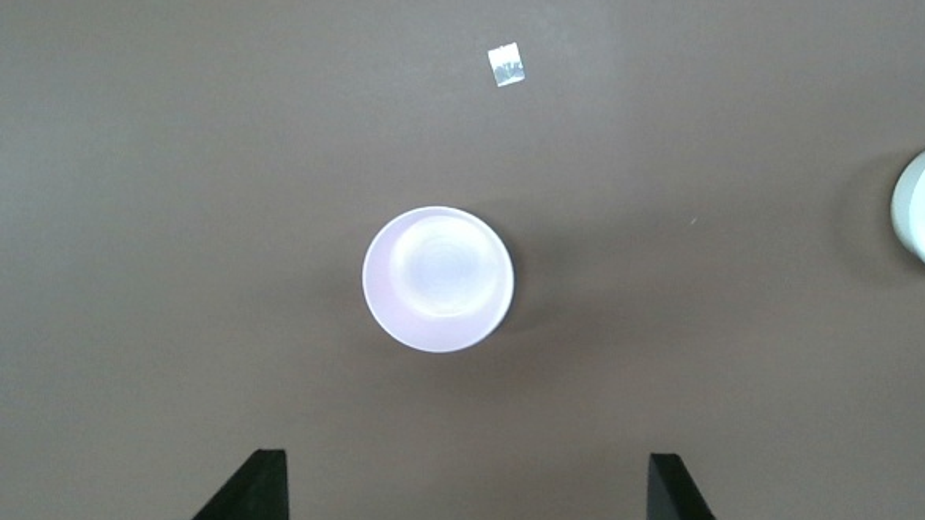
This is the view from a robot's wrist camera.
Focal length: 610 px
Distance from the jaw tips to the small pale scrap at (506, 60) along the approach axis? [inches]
13.4 in
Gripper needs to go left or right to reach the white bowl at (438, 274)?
Left
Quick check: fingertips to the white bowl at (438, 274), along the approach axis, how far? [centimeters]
35.3 cm
